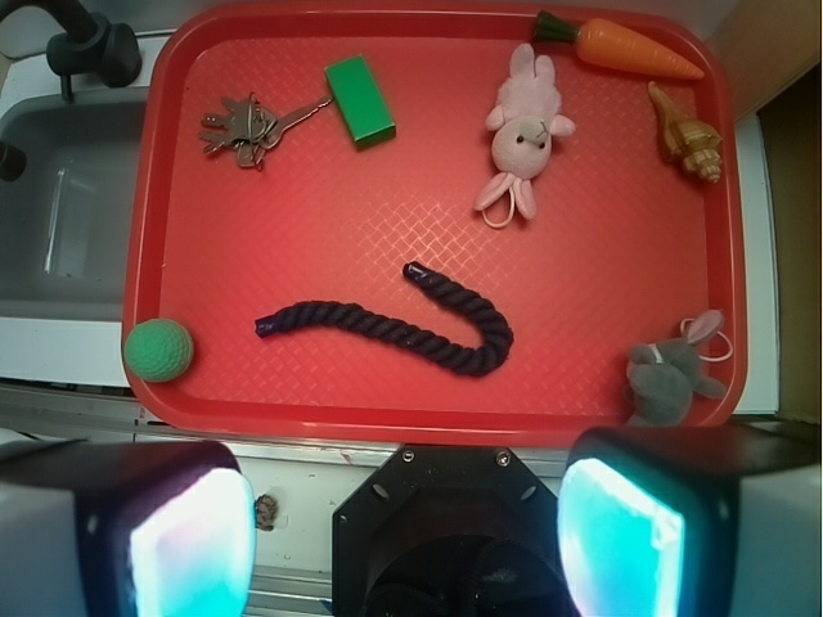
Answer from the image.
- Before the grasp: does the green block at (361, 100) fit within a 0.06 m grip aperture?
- yep
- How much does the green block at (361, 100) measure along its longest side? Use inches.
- 2.5 in, roughly.
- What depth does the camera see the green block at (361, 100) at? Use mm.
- The depth is 283 mm.
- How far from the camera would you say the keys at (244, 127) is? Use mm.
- Close to 294 mm.
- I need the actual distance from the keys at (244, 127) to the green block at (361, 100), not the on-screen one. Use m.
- Just about 0.085 m.
